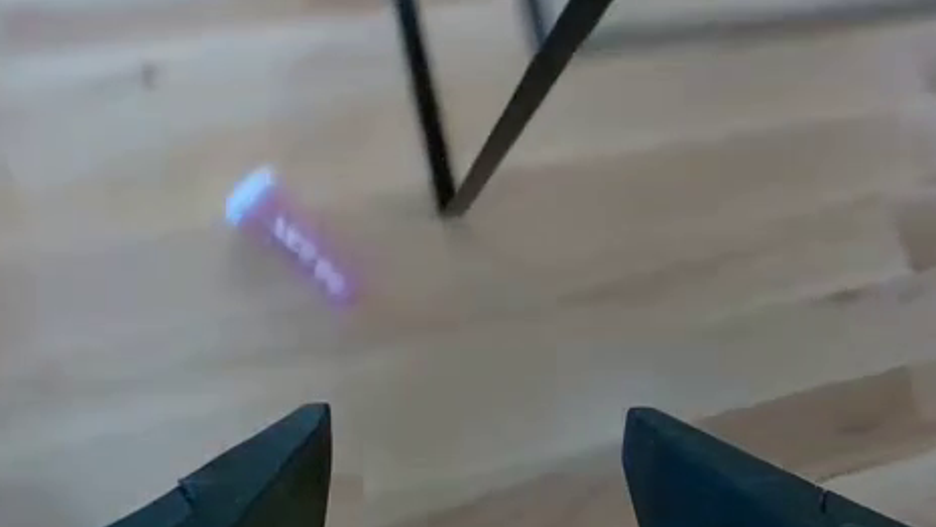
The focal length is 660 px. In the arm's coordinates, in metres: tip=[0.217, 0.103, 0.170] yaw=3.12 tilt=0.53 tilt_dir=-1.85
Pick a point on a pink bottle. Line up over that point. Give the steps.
Pink bottle: pixel (293, 245)
Spot straight below the gripper: (395, 435)
Error right in the image ~ -0.047 m
Error up in the image ~ 0.085 m
Image right, in the arm's axes = (cos(yaw), sin(yaw)) = (cos(3.12), sin(3.12)) = (-1.000, 0.022)
Image up, in the arm's axes = (-sin(yaw), cos(yaw)) = (-0.022, -1.000)
Move = error right * image right + error up * image up = -0.047 * (-1.000, 0.022) + 0.085 * (-0.022, -1.000) = (0.045, -0.086) m
New position = tip + move = (0.217, 0.103) + (0.045, -0.086) = (0.262, 0.017) m
Distance to move = sqrt(0.045**2 + (-0.086)**2) = 0.097 m
Already lined up (within 0.02 m)? 0.097 >= 0.02, so no
